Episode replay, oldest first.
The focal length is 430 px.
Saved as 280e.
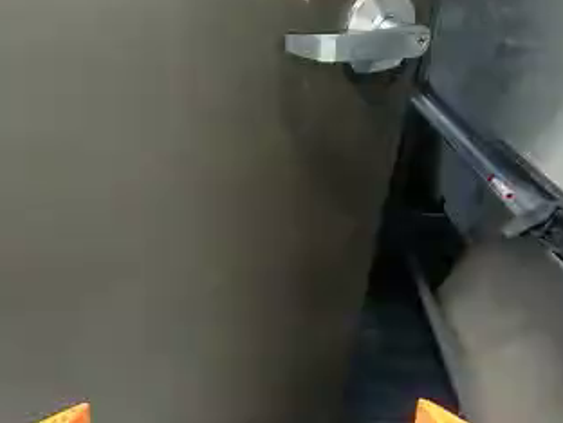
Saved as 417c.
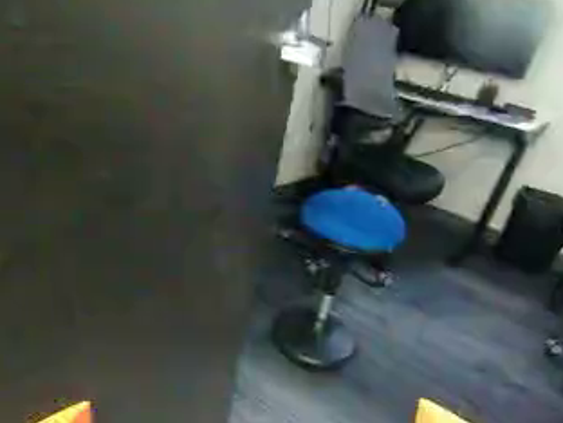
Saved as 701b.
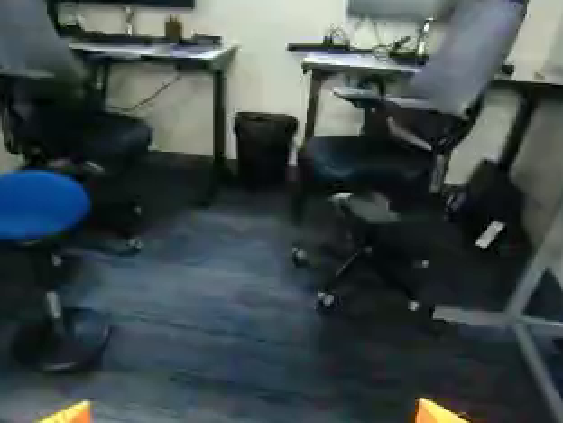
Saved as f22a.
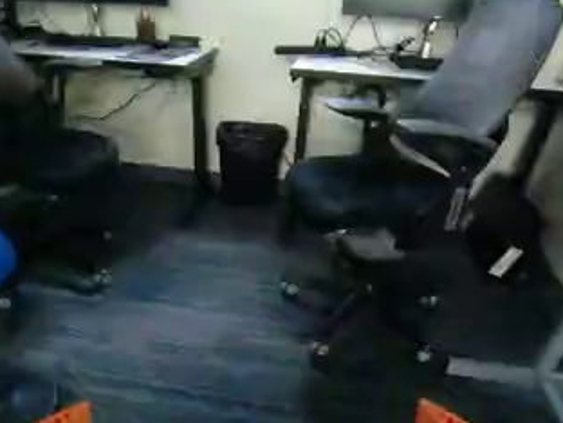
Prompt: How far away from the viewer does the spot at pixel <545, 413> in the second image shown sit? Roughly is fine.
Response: approx. 1509 millimeters

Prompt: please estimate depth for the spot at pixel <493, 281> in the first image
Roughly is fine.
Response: approx. 1364 millimeters

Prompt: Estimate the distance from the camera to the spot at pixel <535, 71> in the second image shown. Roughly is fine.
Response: approx. 2743 millimeters

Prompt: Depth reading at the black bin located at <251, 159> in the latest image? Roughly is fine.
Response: approx. 2444 millimeters

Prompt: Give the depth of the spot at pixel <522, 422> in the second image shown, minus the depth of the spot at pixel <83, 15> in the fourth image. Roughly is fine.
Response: -1038 millimeters

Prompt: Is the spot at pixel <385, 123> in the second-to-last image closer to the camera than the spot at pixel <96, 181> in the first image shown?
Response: no

